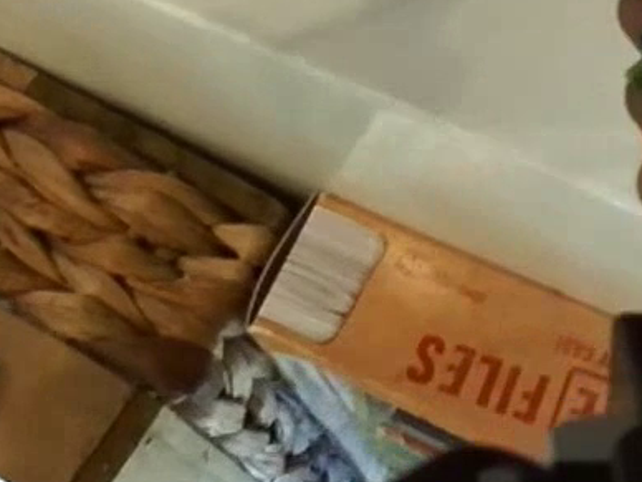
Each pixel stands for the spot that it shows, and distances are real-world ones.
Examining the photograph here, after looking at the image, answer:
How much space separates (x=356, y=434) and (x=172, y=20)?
194 mm

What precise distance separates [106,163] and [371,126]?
0.118 metres

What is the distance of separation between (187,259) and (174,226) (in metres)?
0.012

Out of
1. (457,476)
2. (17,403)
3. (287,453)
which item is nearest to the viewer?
(457,476)

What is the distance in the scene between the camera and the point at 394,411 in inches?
14.89

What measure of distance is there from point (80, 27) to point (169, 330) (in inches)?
3.81

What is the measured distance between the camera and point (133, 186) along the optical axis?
16.01 inches

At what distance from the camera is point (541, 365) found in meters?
0.360

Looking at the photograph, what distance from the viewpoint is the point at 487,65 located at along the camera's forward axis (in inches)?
12.11

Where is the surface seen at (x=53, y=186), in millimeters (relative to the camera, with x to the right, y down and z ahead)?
(-87, -18, 412)

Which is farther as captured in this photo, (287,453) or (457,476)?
(287,453)

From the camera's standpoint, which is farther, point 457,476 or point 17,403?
point 17,403

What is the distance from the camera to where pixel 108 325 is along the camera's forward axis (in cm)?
38.9

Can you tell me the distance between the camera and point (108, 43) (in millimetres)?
379

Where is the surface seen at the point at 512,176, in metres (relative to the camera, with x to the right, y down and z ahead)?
(0.050, -0.017, 0.310)

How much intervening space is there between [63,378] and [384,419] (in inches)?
4.02

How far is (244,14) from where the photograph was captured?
324mm

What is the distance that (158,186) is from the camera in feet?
1.333

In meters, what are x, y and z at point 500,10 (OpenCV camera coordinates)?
(0.047, -0.060, 0.313)

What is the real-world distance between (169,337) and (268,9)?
0.383 feet

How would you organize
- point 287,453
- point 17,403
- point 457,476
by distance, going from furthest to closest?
1. point 287,453
2. point 17,403
3. point 457,476

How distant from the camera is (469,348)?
1.200 ft
